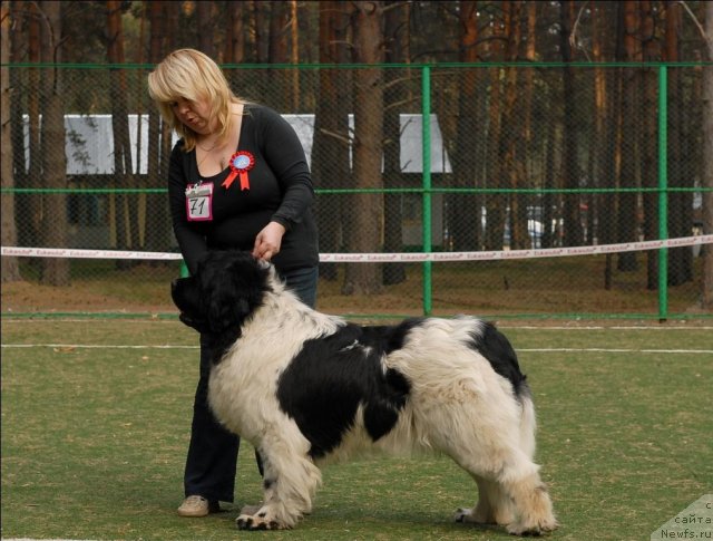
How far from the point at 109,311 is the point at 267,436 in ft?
37.6

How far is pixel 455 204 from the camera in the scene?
2362cm

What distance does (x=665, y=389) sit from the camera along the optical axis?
367 inches

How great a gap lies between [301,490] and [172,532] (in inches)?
24.0

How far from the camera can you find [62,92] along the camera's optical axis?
67.9 ft

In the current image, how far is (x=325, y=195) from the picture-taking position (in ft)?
73.7

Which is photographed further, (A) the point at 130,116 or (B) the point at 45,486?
(A) the point at 130,116

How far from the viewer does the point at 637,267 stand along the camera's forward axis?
24.1 m

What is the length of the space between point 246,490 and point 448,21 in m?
29.4

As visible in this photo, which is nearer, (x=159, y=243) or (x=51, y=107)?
(x=51, y=107)

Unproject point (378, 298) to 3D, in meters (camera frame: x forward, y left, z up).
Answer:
(18.05, -0.33, -0.42)

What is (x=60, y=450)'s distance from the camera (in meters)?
7.12

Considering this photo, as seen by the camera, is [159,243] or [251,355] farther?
[159,243]

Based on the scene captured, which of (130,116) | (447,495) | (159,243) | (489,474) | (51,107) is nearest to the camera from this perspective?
(489,474)

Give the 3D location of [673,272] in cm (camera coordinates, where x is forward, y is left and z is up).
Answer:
(2128, -566, -4)

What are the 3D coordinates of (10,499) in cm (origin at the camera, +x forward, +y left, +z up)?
(575, 167, -110)

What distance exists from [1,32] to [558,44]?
23.2m

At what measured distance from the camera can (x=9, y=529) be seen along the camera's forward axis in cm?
512

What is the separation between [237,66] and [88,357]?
187 inches

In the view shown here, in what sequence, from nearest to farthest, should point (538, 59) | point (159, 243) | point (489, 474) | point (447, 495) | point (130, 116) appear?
point (489, 474) → point (447, 495) → point (159, 243) → point (130, 116) → point (538, 59)

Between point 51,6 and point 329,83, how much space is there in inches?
219

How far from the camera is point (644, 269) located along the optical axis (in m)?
23.9

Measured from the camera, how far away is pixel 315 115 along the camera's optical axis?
74.3 feet
